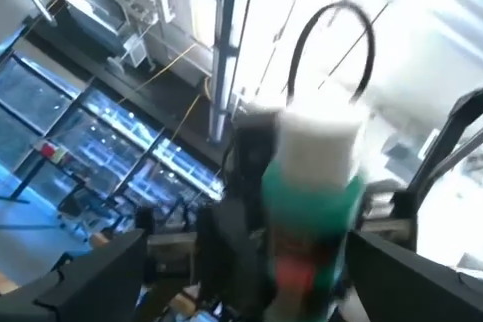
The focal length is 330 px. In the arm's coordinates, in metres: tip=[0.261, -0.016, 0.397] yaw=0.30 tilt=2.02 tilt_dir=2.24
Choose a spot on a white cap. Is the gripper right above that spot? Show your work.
White cap: at (320, 133)
Spot straight below the gripper: (254, 239)
Offset right in the picture: about -0.004 m
Offset up in the picture: about -0.025 m, ignoring height (the point only appears above the landing spot because of the viewpoint)
Picture right, in the arm's axes = (cos(yaw), sin(yaw)) = (cos(0.30), sin(0.30)) = (0.955, 0.296)
Picture up, in the arm's axes = (-sin(yaw), cos(yaw)) = (-0.296, 0.955)
Move = offset right * picture right + offset up * picture up = -0.004 * (0.955, 0.296) + (-0.025) * (-0.296, 0.955) = (0.004, -0.025) m
Goal = tip + move = (0.261, -0.016) + (0.004, -0.025) = (0.265, -0.041) m
Distance to move = sqrt(0.004^2 + (-0.025)^2) = 0.025 m
Lined up (within 0.02 m)? 0.025 >= 0.02, so no
